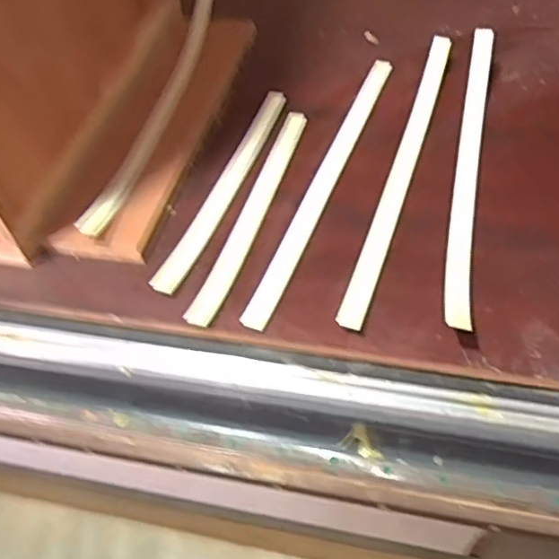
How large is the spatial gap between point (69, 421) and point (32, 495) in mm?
672

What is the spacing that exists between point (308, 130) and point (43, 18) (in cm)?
36.9

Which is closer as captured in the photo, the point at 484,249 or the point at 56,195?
the point at 484,249

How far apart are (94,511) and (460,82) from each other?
1066mm

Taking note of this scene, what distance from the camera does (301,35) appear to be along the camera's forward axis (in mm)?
1004

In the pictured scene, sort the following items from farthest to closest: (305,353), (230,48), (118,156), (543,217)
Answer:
(230,48)
(118,156)
(543,217)
(305,353)

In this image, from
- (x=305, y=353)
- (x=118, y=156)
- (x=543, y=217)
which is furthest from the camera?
(x=118, y=156)

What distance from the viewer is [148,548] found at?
3.845ft

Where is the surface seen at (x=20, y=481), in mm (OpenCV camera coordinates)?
(-550, 428, 1251)

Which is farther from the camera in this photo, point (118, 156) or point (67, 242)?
point (118, 156)

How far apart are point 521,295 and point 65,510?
1029mm

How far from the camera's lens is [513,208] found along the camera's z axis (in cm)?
71.7

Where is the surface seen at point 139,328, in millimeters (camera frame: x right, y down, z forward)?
(-161, 57, 680)

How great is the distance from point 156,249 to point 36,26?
0.982 feet

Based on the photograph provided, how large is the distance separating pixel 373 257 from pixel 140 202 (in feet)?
1.02

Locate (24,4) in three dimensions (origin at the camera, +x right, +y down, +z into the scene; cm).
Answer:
(-29.3, -31.6, 68.0)

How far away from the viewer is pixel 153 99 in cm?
95.3

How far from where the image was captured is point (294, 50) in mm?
981

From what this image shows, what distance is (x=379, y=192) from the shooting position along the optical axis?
0.75m

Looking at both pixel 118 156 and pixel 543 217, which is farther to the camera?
pixel 118 156

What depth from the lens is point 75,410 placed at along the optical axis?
720mm

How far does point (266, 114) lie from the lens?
886 millimetres

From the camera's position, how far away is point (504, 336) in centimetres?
60.4
